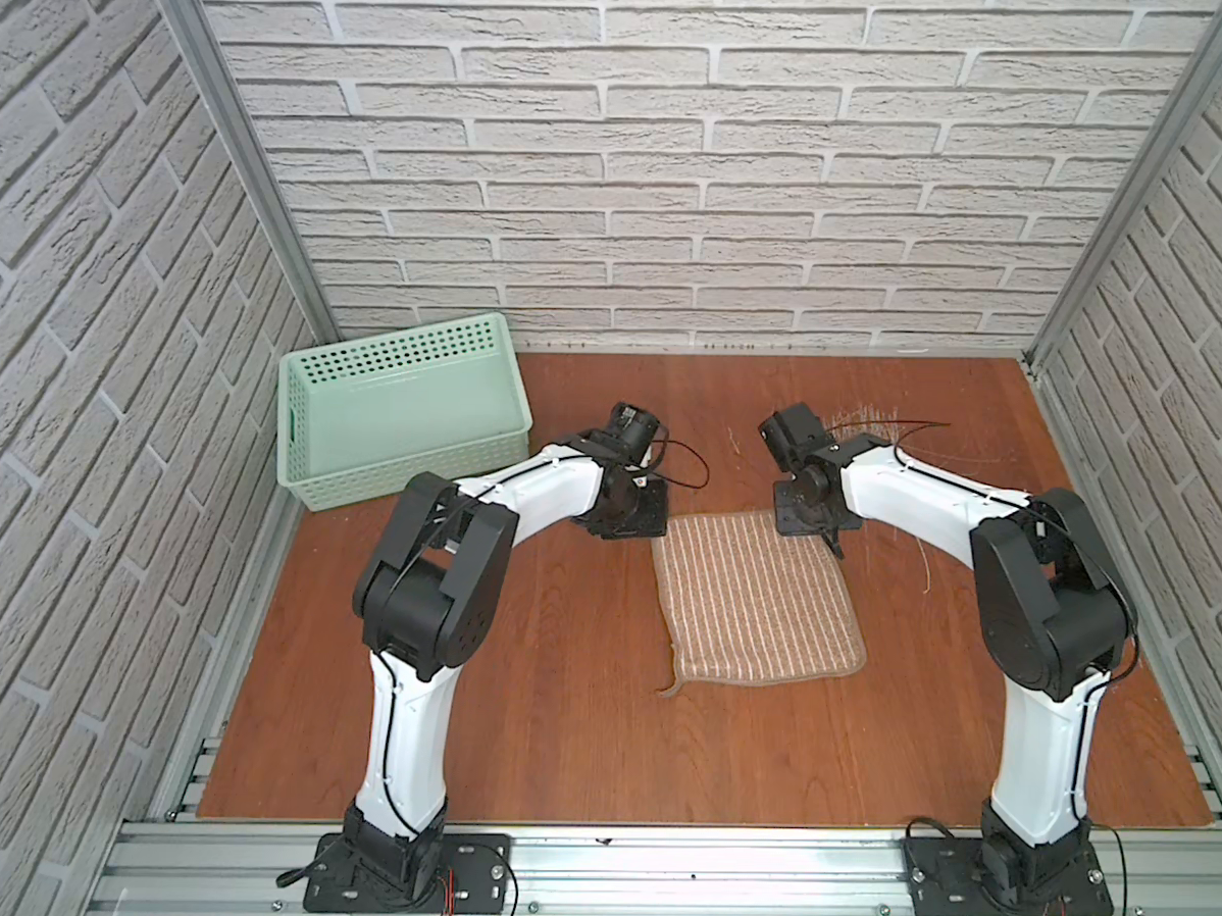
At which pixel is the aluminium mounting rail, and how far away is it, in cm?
(691, 892), 75.7 cm
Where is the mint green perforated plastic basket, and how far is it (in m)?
(348, 419), 1.158 m
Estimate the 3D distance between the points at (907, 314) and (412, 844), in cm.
101.6
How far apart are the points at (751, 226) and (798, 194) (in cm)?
8.4
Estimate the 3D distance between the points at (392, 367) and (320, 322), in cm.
14.1
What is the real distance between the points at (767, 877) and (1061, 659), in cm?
43.0
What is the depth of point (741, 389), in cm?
119.0
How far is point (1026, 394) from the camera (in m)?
1.19
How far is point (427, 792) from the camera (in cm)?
64.4
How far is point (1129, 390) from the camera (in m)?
1.05
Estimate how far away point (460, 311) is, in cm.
120.4
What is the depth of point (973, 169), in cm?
101.6
